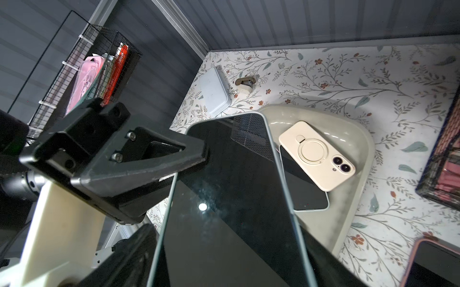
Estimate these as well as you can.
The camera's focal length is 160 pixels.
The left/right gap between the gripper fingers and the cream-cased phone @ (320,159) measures 20.2 cm right.
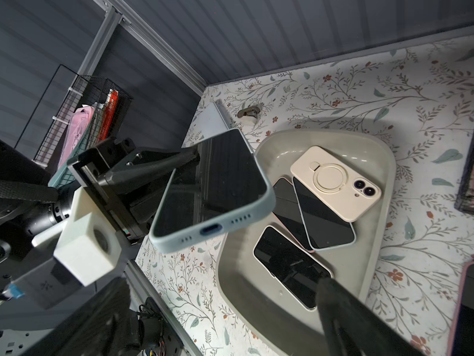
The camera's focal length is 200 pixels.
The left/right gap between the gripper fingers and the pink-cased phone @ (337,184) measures 20.1 cm right.
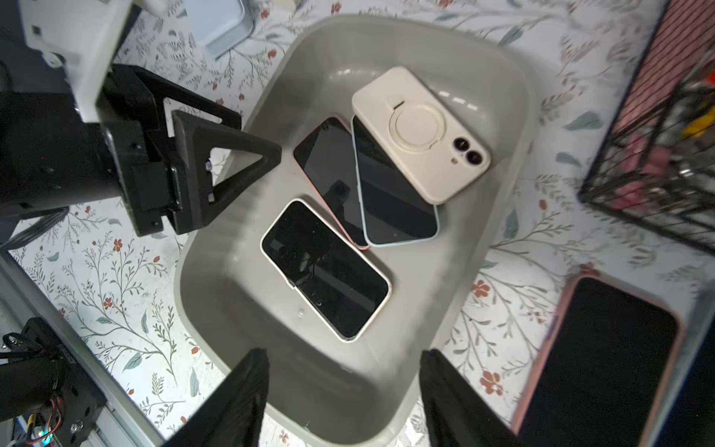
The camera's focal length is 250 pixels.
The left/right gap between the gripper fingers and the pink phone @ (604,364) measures 20.5 cm right.
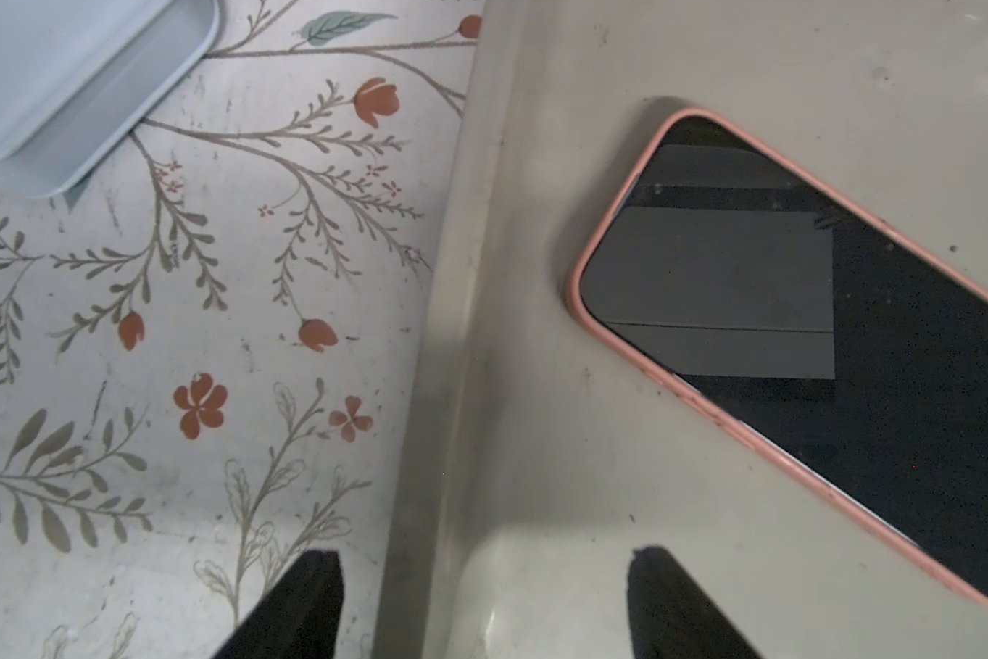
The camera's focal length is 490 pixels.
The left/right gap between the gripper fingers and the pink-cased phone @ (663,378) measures 5.2 cm right.
